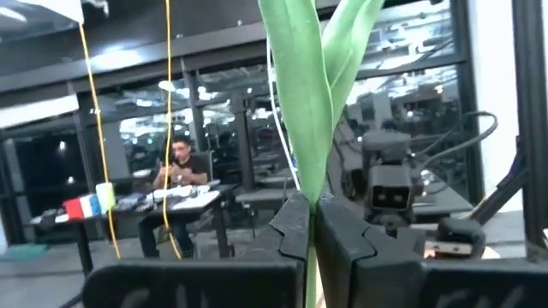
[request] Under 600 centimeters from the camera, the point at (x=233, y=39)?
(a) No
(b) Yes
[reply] (b) Yes
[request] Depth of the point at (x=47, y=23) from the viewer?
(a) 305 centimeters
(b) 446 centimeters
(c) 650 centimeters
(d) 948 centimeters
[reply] (a) 305 centimeters
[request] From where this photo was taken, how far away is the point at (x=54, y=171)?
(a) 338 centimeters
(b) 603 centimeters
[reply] (a) 338 centimeters
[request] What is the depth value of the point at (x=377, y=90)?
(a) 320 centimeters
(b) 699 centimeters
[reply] (a) 320 centimeters
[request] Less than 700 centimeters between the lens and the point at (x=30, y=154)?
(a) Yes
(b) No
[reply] (a) Yes
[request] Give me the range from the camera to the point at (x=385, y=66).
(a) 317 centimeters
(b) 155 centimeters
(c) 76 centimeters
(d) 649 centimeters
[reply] (a) 317 centimeters
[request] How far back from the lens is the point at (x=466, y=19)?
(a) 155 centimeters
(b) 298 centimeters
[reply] (b) 298 centimeters
